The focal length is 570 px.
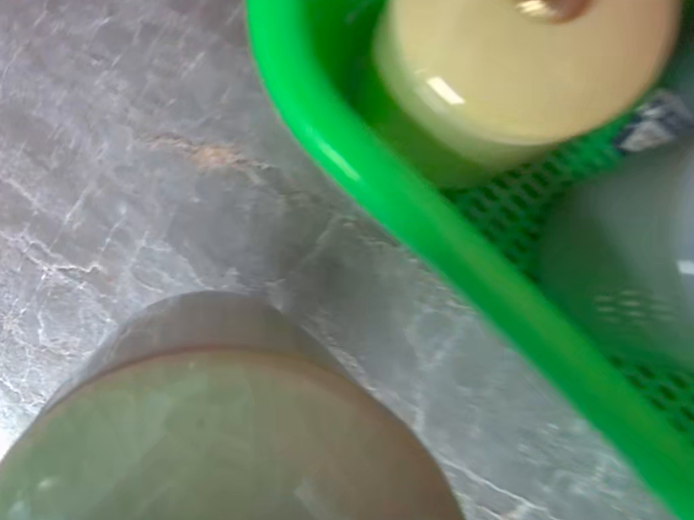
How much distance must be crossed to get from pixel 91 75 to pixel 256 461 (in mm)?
230

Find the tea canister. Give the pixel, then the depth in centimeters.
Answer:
(200,451), 7.4 centimeters

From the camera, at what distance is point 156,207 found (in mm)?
250

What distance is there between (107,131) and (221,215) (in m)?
0.066

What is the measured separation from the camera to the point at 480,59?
0.177 metres

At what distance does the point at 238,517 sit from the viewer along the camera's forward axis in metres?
0.074

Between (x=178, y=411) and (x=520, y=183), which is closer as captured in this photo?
(x=178, y=411)

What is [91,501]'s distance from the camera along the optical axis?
0.070 metres

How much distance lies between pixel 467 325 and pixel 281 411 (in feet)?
0.658

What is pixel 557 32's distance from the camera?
177 mm

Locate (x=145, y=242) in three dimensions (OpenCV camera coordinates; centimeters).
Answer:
(-9.3, -0.7, 24.8)

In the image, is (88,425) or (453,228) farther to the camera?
(453,228)

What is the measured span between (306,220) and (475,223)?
7.3cm

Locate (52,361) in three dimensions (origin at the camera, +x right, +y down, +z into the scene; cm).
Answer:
(-13.4, 4.4, 23.7)

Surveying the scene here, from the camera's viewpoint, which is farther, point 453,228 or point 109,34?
point 109,34

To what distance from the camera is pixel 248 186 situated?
258 millimetres

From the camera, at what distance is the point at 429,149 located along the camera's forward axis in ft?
0.700

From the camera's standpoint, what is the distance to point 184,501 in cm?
7.3
